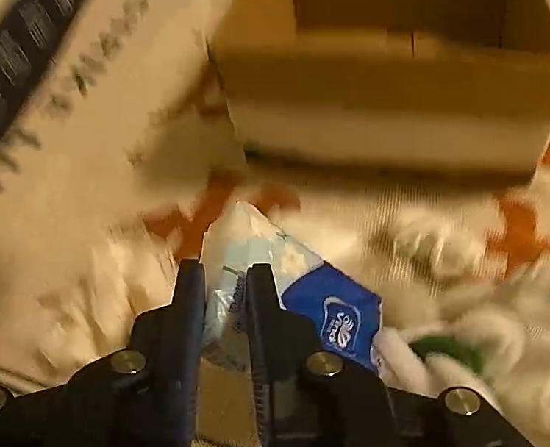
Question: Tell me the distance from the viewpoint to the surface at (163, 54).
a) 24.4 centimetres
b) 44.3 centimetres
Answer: b

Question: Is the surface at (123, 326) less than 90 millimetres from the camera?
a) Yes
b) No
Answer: b

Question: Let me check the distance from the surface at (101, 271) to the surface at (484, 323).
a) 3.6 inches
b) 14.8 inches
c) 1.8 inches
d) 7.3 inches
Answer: d

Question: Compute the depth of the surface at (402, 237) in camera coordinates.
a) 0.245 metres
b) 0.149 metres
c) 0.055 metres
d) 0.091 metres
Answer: a

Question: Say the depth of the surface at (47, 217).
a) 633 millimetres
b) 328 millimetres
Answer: b

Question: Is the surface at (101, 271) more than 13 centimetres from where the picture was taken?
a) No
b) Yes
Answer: b

